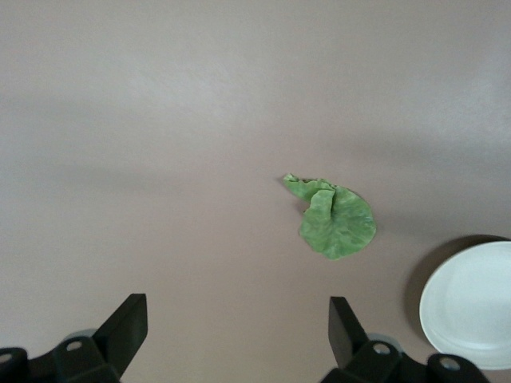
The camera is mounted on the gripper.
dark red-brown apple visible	No.
lettuce pixel	334,219
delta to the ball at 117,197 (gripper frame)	No ball in view.
